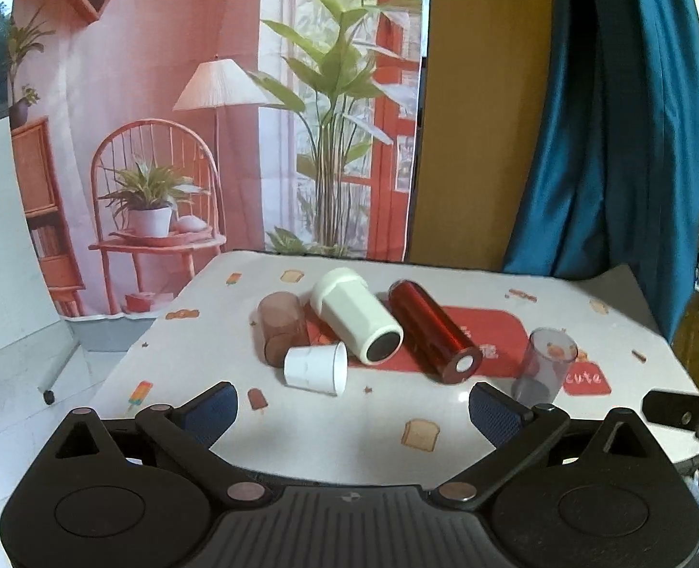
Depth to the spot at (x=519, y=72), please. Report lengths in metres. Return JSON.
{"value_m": 0.587}

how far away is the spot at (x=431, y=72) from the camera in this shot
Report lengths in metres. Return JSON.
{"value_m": 0.729}

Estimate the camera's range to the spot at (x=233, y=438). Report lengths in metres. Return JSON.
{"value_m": 0.366}

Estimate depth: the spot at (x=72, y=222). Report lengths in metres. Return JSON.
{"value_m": 0.852}

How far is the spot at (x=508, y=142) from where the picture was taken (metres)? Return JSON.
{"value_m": 0.668}

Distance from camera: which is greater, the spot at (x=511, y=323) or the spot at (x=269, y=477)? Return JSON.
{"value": "spot at (x=511, y=323)"}

